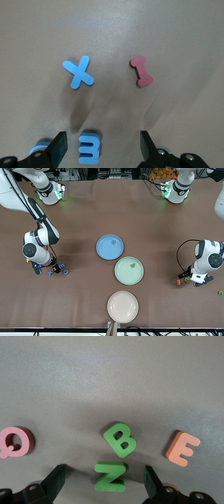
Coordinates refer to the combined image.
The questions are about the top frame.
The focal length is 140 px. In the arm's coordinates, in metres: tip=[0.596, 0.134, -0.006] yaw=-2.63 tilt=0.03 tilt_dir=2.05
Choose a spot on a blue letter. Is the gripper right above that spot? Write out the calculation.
Blue letter: at (89, 148)
Going straight down, the gripper lands at: (103, 133)
Offset right in the image ≈ -0.017 m
Offset up in the image ≈ -0.014 m
Image right, in the arm's axes = (cos(yaw), sin(yaw)) = (cos(-2.63), sin(-2.63)) = (-0.872, -0.490)
Image up, in the arm's axes = (-sin(yaw), cos(yaw)) = (0.490, -0.872)
Move = offset right × image right + offset up × image up = -0.017 × (-0.872, -0.490) + (-0.014) × (0.490, -0.872) = (0.008, 0.021) m
Goal = tip + move = (0.596, 0.134) + (0.008, 0.021) = (0.604, 0.155) m
Distance to move = √(0.008² + 0.021²) = 0.022 m
Lined up (within 0.02 m)? 0.022 ≥ 0.02, so no
